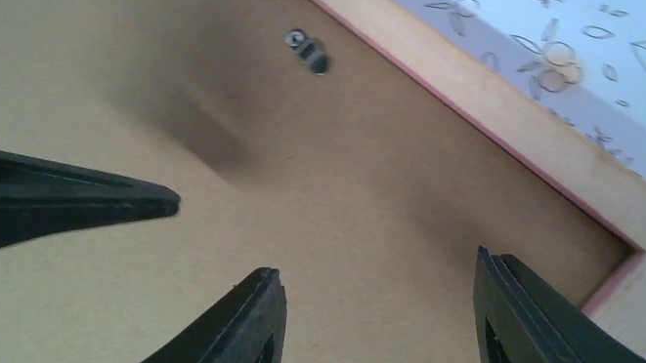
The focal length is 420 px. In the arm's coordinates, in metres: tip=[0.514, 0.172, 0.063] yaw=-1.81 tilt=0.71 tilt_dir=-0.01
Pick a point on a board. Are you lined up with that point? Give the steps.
Board: at (150, 30)
Going straight down, the gripper lands at: (405, 277)
Gap right in the picture ~ -0.109 m
Gap up in the picture ~ 0.101 m
Picture right, in the arm's axes = (cos(yaw), sin(yaw)) = (cos(-1.81), sin(-1.81)) = (-0.237, -0.972)
Picture up, in the arm's axes = (-sin(yaw), cos(yaw)) = (0.972, -0.237)
Move = gap right * picture right + gap up * picture up = -0.109 * (-0.237, -0.972) + 0.101 * (0.972, -0.237) = (0.124, 0.082) m
Goal = tip + move = (0.514, 0.172) + (0.124, 0.082) = (0.638, 0.254) m
Length of the move = sqrt(0.124**2 + 0.082**2) = 0.149 m
Lined up (within 0.02 m)? 0.149 >= 0.02, so no
